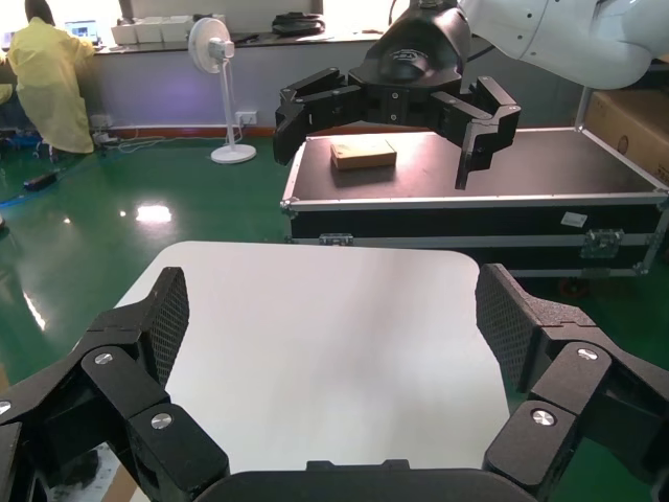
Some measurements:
[request] I need the actual distance from the surface at (647, 121) to the surface at (504, 234), not the on-screen one. Round it. Don't use digits.
[reply] one hundred forty-five centimetres
[request] The surface at (570, 186) and the surface at (56, 165): distance? Round it. Don't use digits.
[reply] three hundred sixty centimetres
[request] Give me the range from the camera to the surface at (276, 406). Round it. Don't use digits.
[reply] fifty-eight centimetres
[request] The surface at (570, 186) is how far from the camera? Round it. Don't use digits.
[reply] one hundred seventy-nine centimetres
[request] Measure how far the surface at (558, 89) and the surface at (249, 283) are from each other. Round it. Don't use digits.
[reply] three hundred fifty-two centimetres
[request] I'd like the distance from the camera to the surface at (504, 234). Round it. Don't use digits.
[reply] one hundred seventy-eight centimetres
[request] From the camera's point of view, which is nearer: the surface at (647, 121) or the surface at (558, 89)?
[reply] the surface at (647, 121)
[request] Depth estimate for the surface at (249, 283), please. Round it. Don't use digits.
[reply] seventy-eight centimetres
